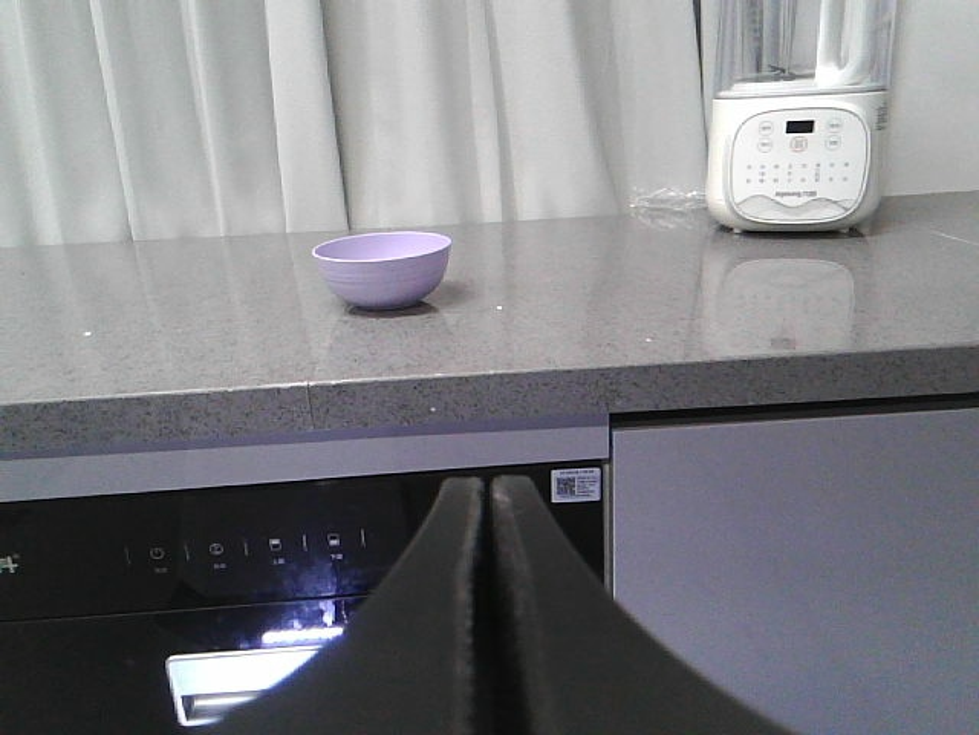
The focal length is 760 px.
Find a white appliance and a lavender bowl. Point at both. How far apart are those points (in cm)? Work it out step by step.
White appliance: pixel (803, 65), depth ~ 94.0 cm
Lavender bowl: pixel (375, 268), depth ~ 67.6 cm
Offset in the image plane ~ 55.9 cm
Depth offset = 94.0 - 67.6 = 26.4 cm
Distance = sqrt(offset in the image plane**2 + depth offset**2) = sqrt(55.9**2 + 26.4**2) = 61.8 cm
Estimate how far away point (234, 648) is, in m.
0.65
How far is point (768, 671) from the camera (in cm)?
68.0
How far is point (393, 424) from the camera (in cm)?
56.9
